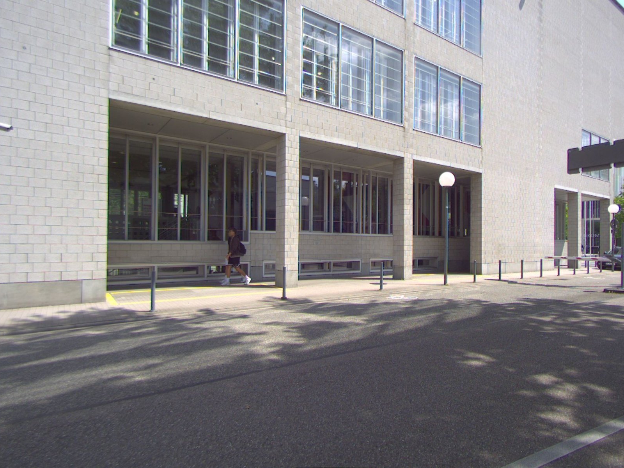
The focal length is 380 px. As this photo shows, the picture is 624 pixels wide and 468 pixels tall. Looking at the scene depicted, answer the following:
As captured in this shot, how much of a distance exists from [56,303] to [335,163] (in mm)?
11680

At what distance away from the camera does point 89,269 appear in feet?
30.8

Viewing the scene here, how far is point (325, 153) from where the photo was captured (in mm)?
16180

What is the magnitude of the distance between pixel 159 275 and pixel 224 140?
16.3 ft

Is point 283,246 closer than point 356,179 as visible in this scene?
Yes

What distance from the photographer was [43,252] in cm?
892

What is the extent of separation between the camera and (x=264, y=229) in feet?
48.3

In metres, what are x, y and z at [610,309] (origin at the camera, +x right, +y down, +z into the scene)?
(6.34, 1.54, 7.77)

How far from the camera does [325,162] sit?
55.3ft

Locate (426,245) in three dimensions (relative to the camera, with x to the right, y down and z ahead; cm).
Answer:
(606, 61, 1988)

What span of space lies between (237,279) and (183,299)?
3.84m

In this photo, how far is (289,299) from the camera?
938cm

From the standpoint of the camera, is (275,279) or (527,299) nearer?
(527,299)

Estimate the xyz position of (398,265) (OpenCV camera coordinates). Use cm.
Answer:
(352, 123, 1533)

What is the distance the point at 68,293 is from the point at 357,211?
38.1 ft

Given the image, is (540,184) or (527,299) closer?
(527,299)

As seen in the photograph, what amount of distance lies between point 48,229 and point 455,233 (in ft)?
60.9

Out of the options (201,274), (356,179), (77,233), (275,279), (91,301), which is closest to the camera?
(91,301)

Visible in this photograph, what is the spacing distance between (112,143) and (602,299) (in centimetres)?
1756

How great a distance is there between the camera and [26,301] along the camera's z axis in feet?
28.1

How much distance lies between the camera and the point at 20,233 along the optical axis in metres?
8.71

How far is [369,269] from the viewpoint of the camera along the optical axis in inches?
681

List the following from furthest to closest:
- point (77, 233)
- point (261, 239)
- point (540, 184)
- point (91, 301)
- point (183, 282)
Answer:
point (540, 184) > point (261, 239) > point (183, 282) > point (77, 233) > point (91, 301)
